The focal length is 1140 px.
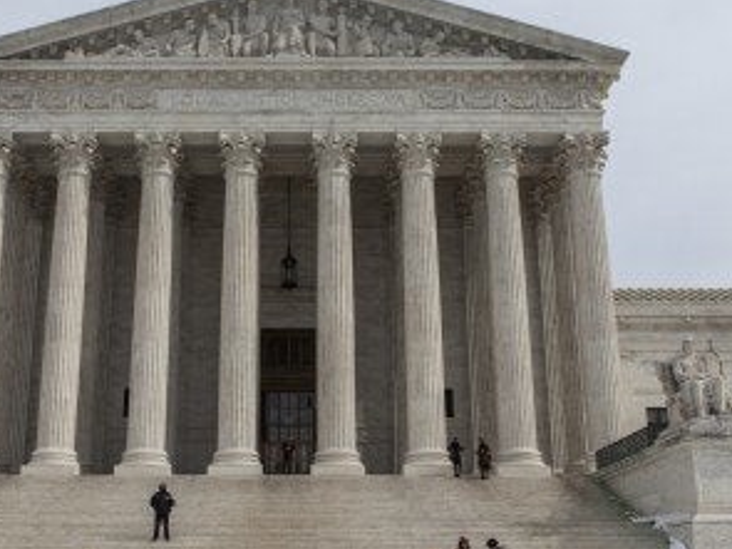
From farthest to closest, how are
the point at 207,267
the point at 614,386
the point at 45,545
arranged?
the point at 207,267, the point at 614,386, the point at 45,545

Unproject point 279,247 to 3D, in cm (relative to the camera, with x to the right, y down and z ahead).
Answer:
(-324, -102, 4227)

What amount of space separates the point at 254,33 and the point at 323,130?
4.12m

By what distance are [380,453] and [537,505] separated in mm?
10688

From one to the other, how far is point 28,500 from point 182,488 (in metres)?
4.08

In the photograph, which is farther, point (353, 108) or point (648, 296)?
point (648, 296)

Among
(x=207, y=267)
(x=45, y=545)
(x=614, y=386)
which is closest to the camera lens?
(x=45, y=545)

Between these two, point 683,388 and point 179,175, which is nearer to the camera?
point 683,388

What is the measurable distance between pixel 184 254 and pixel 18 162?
285 inches

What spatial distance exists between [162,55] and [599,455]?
1828 cm

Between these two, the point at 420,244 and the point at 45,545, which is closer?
the point at 45,545

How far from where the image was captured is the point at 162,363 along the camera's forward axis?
34.1 meters

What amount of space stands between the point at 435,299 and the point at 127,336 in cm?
1186

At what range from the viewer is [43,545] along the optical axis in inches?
999

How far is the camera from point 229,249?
3522cm

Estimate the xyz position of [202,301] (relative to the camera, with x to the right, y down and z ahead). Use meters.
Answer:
(-5.97, 0.99, 41.22)

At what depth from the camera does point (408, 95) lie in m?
36.7

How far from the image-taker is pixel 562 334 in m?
39.3

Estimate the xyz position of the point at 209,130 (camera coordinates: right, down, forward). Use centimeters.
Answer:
(-496, -457, 3581)

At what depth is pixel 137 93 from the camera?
3608cm

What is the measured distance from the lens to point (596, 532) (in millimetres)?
27233

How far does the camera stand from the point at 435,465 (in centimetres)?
3298

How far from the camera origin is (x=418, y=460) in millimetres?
33160
